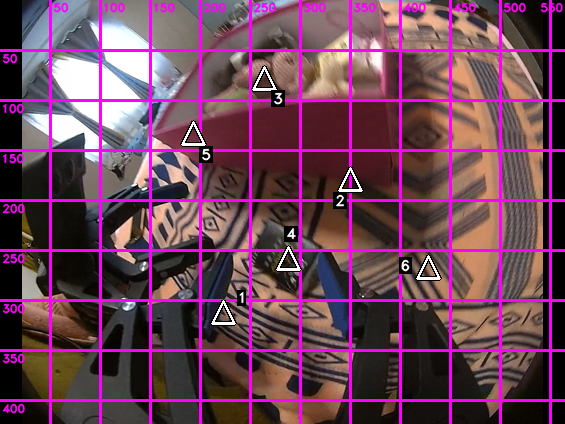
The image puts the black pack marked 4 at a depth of 168 millimeters.
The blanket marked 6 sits 118 millimeters from the camera.
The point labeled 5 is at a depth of 184 millimeters.
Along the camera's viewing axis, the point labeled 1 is 199 millimeters out.
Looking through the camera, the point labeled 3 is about 229 millimeters away.
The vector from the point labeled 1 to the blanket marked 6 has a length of 210 millimeters.
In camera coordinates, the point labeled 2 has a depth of 176 millimeters.
